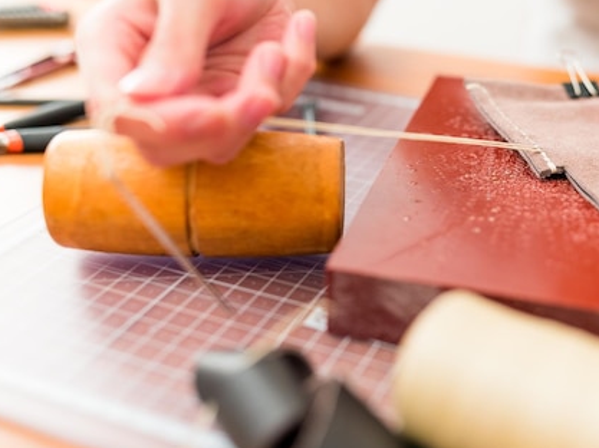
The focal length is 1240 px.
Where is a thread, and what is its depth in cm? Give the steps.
Location: (392, 134)
Endpoints: (263, 122), (539, 148)
Apparent size = √((539 - 263)² + (148 - 122)²) = 277 px
Real size ≈ 12.0 cm
Depth = focal length × real size / apparent size = 1240 × 12.0 / 277 = 53.7 cm
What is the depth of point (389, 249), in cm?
46.8
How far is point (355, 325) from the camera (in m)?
0.468
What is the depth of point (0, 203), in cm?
56.5
